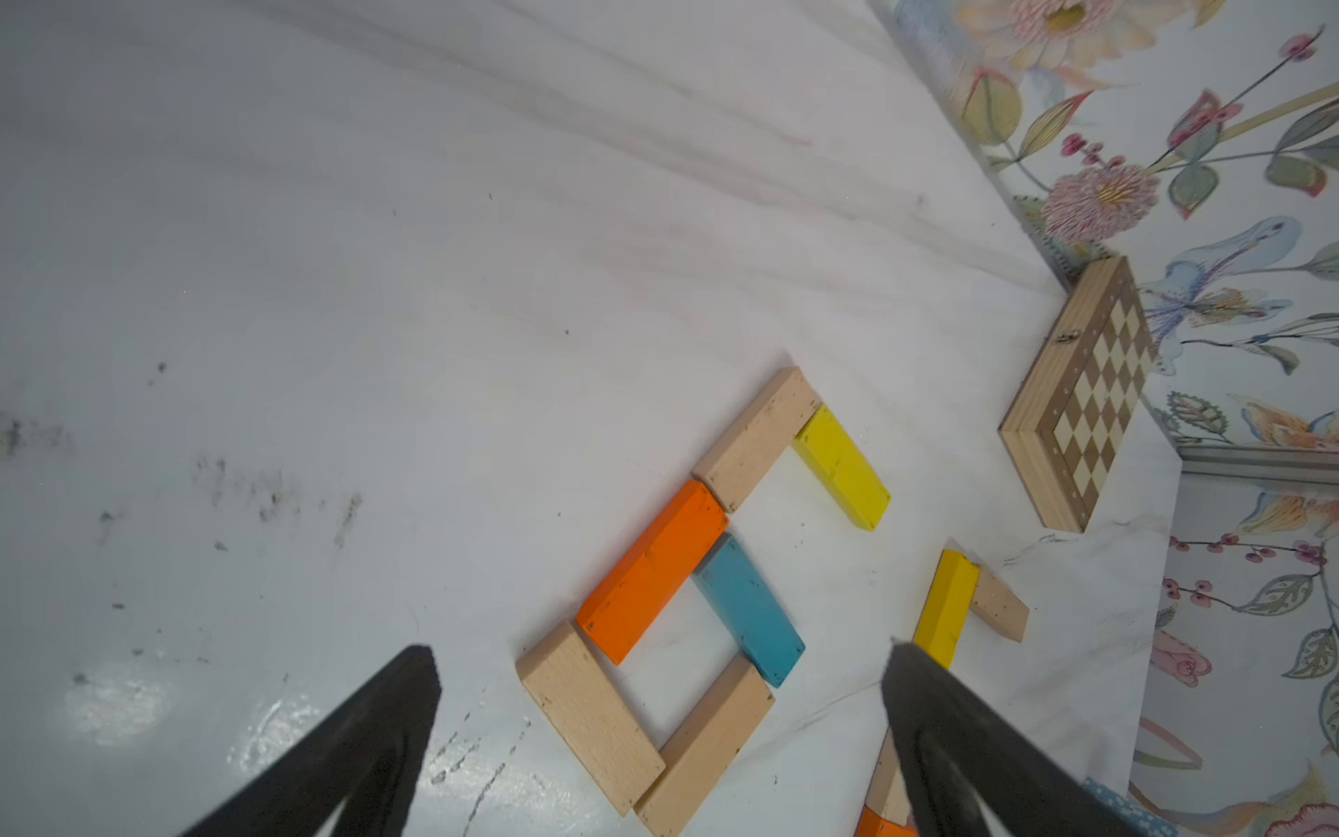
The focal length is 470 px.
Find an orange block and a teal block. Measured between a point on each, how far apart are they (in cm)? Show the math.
Orange block: pixel (667, 553), depth ≈ 23.6 cm
Teal block: pixel (732, 585), depth ≈ 25.4 cm
Difference in the image plane ≈ 4.2 cm
Depth difference = 25.4 - 23.6 = 1.8 cm
Total distance = sqrt(difference in the image plane^2 + depth difference^2) = sqrt(4.2^2 + 1.8^2) = 4.6 cm
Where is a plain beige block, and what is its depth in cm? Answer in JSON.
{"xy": [565, 681], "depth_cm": 21.0}
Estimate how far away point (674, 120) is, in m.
0.256
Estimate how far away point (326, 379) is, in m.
0.183
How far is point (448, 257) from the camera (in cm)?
20.3
